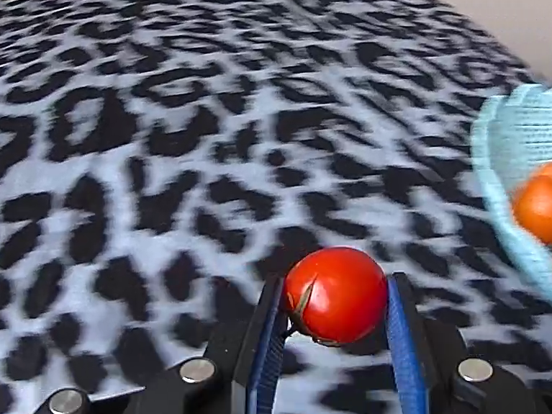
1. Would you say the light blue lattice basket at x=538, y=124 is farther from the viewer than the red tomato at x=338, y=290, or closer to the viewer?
farther
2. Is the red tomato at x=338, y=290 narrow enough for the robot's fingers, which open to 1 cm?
no
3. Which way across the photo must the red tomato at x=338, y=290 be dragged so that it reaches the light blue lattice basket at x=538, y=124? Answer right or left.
right
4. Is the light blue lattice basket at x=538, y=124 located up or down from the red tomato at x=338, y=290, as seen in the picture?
up
